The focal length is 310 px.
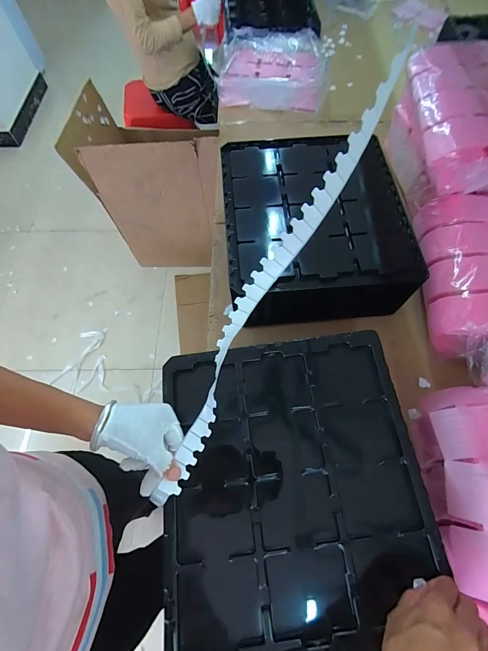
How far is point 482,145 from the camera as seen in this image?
0.543m

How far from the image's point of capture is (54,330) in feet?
4.781

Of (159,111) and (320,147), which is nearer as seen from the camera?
(320,147)

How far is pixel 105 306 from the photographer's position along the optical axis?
1.507m

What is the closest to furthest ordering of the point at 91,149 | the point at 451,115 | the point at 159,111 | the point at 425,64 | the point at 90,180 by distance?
the point at 451,115
the point at 425,64
the point at 91,149
the point at 90,180
the point at 159,111

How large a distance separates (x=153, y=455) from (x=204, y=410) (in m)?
0.084

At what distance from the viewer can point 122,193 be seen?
1.197 metres

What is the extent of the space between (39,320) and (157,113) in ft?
3.503

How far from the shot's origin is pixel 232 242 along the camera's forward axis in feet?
1.879

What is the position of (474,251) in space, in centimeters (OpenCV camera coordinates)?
(43.2, -13.7, 56.9)

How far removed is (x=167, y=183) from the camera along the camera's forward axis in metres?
1.167

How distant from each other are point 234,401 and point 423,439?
1.030 feet

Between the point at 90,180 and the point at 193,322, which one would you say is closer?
the point at 90,180

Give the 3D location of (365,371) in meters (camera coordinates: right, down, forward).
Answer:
(0.192, 0.073, 0.487)

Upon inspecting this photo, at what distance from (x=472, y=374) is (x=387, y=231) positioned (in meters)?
0.293

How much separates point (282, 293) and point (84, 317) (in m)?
1.249

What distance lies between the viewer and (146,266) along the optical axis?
159.8 centimetres

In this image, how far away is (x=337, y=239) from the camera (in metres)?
0.566

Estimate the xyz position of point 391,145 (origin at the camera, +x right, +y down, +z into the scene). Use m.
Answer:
(0.397, -0.483, 0.823)

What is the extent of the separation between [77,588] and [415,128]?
3.286ft

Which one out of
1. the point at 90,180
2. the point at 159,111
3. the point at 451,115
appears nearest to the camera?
the point at 451,115

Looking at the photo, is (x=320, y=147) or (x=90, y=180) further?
(x=90, y=180)

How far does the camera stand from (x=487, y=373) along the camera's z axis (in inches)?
19.79
